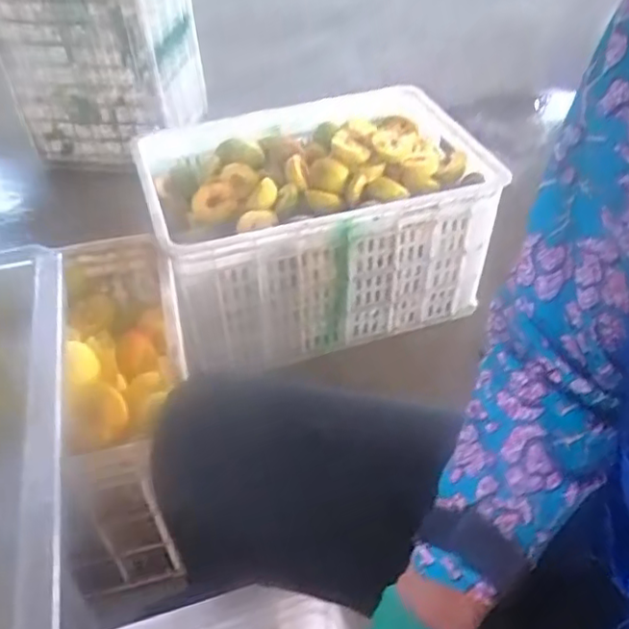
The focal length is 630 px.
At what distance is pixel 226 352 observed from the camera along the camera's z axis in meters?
0.983

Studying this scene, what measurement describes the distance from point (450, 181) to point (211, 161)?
1.246 feet

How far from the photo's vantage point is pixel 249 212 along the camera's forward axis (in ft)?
2.981

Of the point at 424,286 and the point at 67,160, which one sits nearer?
the point at 424,286

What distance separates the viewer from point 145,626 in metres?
0.489

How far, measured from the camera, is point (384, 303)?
1.012 meters

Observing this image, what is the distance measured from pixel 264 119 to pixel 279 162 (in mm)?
85

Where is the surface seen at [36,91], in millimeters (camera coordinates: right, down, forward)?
(-584, -467, 1315)

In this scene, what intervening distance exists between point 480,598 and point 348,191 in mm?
701

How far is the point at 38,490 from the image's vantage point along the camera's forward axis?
380mm

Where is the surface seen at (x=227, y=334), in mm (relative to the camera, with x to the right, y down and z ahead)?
(-133, 30, 958)

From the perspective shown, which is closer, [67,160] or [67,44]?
[67,44]

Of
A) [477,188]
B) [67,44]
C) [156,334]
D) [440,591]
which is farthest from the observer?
[67,44]

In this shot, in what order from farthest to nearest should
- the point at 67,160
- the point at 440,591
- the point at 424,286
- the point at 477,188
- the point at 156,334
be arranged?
1. the point at 67,160
2. the point at 424,286
3. the point at 477,188
4. the point at 156,334
5. the point at 440,591

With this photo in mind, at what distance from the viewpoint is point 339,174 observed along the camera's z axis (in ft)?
3.164

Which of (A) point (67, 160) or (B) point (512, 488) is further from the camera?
(A) point (67, 160)

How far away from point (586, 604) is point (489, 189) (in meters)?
0.660

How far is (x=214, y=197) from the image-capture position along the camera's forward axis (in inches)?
37.03

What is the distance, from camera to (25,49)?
1173 mm

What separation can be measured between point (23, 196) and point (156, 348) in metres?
0.851

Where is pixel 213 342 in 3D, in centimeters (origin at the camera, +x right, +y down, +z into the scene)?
(-15.4, 4.3, 96.0)

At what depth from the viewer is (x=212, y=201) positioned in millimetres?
936

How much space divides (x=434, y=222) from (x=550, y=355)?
605mm
